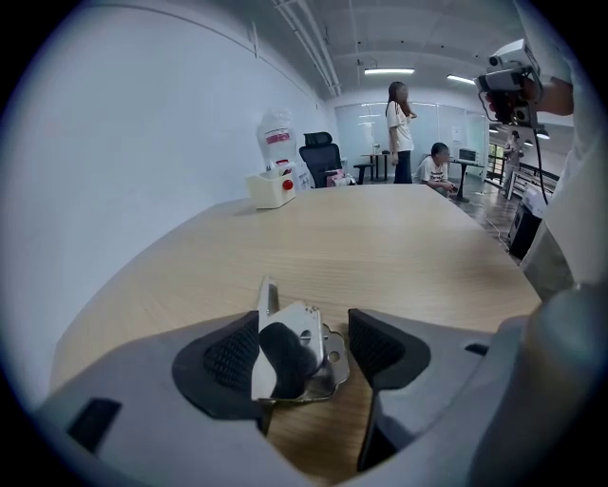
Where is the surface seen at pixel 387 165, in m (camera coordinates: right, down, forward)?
(2.368, -2.232, 3.573)

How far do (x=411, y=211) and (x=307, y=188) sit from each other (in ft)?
4.022

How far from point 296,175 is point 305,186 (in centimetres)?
19.3

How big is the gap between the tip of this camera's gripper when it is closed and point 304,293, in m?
0.039

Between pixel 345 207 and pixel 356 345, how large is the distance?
0.977 feet

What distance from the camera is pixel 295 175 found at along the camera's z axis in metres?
1.150

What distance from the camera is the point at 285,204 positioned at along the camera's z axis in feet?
1.427

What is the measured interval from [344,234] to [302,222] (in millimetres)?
104

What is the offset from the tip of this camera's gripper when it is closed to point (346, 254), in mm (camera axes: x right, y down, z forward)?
(47, -36, 79)

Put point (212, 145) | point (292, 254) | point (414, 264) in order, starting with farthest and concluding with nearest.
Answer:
point (212, 145) → point (292, 254) → point (414, 264)

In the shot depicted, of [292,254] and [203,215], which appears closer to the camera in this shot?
[292,254]

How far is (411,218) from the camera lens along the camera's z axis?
0.236 meters

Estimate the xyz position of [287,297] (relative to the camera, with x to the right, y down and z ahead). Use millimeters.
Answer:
(-20, 60, 147)

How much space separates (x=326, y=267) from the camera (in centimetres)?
17.5

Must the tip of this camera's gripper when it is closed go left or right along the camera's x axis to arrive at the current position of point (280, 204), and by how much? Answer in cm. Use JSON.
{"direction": "left", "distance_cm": 8.3}

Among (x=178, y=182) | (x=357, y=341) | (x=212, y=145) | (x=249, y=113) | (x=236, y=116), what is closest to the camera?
(x=357, y=341)

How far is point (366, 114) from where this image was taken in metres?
3.180

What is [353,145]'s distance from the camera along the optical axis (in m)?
3.777

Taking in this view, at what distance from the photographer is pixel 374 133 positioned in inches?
131.45

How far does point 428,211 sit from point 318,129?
3.358m

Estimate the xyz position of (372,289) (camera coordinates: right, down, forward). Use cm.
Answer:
(6.8, 4.9, 13.4)

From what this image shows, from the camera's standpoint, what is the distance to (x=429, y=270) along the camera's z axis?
0.439 ft

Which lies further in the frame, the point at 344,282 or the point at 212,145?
the point at 212,145

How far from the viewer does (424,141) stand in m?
2.492

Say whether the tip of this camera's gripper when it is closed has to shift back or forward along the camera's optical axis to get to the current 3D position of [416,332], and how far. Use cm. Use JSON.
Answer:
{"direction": "back", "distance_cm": 5.9}

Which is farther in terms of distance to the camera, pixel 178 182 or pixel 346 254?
pixel 178 182

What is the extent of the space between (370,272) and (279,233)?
0.598ft
